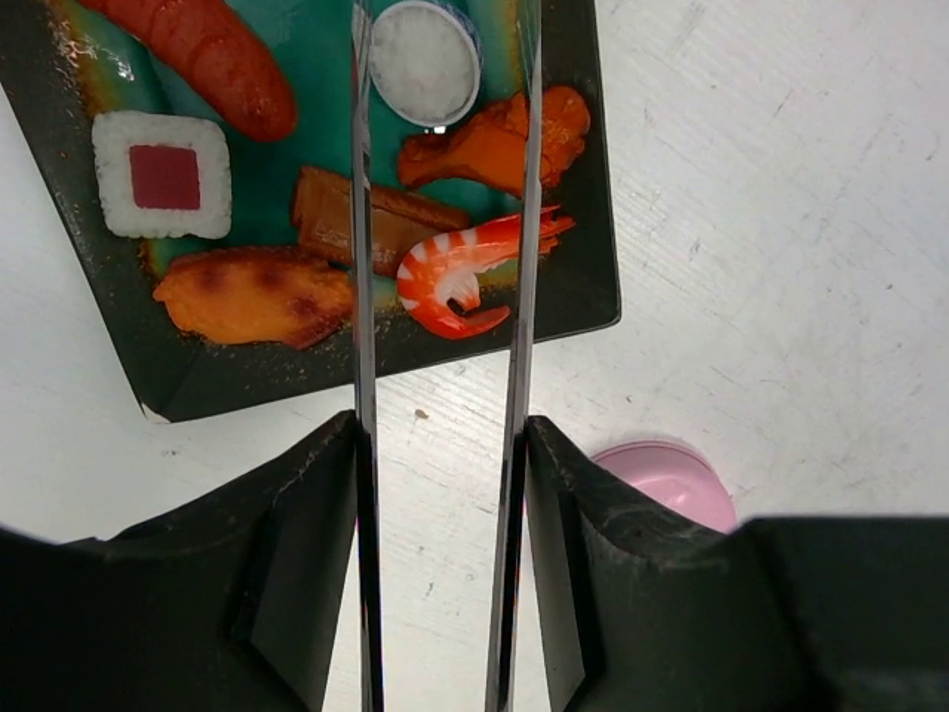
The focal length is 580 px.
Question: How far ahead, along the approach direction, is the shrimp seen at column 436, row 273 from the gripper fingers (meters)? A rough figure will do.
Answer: About 0.09 meters.

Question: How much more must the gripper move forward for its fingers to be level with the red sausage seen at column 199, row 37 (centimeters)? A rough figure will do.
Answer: About 12 centimeters.

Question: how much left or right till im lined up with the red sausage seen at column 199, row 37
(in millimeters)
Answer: 81 millimeters left.

